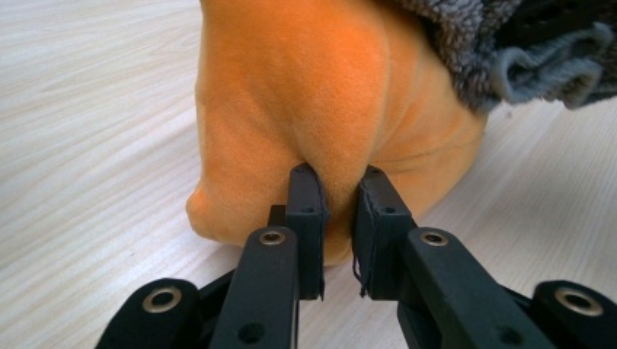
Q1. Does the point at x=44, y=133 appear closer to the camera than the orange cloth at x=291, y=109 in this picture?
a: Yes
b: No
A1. b

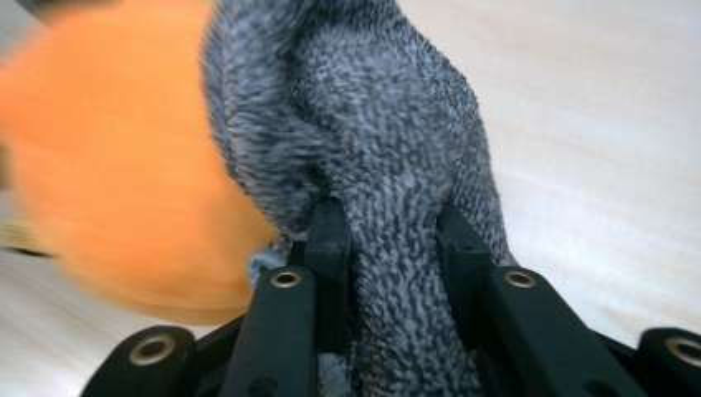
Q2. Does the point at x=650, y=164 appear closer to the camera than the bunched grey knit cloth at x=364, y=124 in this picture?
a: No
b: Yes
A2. a

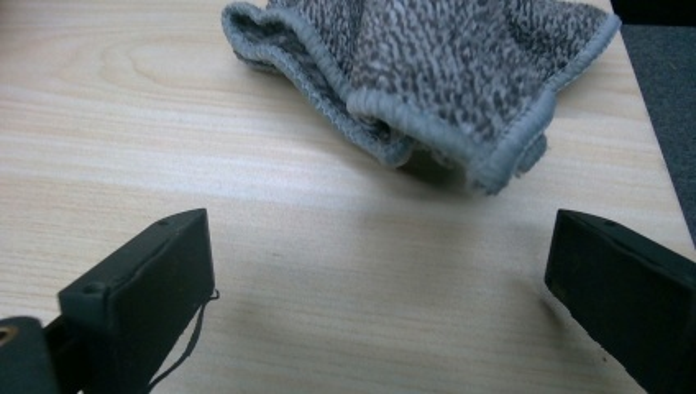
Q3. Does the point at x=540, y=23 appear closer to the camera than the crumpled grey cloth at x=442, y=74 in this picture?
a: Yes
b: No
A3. b

